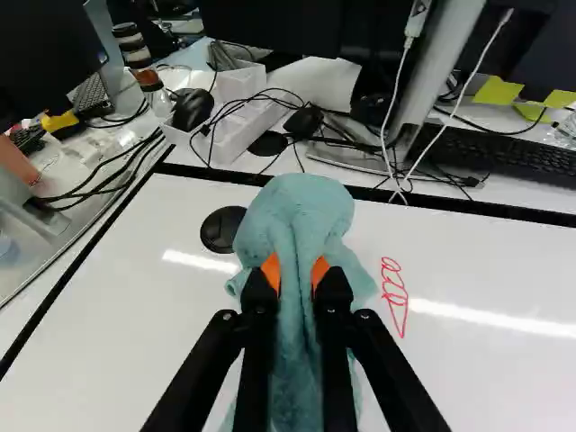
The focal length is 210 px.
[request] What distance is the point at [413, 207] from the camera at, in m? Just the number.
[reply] 0.367
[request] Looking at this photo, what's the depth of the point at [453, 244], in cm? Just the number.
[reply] 32.5
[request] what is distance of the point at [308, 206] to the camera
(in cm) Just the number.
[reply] 15.5
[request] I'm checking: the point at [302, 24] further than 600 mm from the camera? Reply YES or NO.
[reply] NO
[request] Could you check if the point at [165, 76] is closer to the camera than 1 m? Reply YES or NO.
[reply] YES
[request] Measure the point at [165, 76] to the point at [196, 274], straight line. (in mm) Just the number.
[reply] 770
